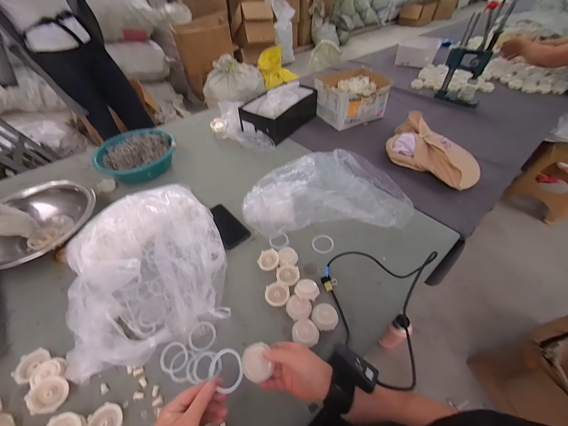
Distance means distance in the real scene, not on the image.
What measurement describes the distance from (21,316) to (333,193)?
79.8cm

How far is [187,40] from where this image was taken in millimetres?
2254

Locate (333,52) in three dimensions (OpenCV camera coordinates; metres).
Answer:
(0.436, -1.401, 2.104)

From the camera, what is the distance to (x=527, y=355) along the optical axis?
0.764m

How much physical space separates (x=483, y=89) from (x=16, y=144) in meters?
2.646

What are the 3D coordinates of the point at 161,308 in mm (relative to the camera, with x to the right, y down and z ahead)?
(-273, 214, 537)

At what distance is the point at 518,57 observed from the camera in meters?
1.416

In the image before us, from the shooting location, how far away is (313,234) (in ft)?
2.187

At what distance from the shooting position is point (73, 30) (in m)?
1.351

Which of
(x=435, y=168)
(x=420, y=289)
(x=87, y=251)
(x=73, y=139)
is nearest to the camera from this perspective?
(x=87, y=251)

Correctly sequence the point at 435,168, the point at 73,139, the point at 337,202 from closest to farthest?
the point at 337,202 < the point at 435,168 < the point at 73,139

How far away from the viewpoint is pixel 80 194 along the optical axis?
2.431 feet

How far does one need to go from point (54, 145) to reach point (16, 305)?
197.8 cm

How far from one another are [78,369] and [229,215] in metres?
0.443

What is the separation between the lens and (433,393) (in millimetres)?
1031

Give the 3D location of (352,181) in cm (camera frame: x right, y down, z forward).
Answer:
(21.7, -9.9, 76.7)

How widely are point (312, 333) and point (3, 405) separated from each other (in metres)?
0.565

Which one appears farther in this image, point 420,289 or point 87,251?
point 420,289

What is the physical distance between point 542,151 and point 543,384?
1637 millimetres

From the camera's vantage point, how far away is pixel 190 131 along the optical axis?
1100mm

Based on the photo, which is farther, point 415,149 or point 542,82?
point 542,82

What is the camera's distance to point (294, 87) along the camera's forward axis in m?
0.992

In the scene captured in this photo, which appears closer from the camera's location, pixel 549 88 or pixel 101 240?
pixel 101 240
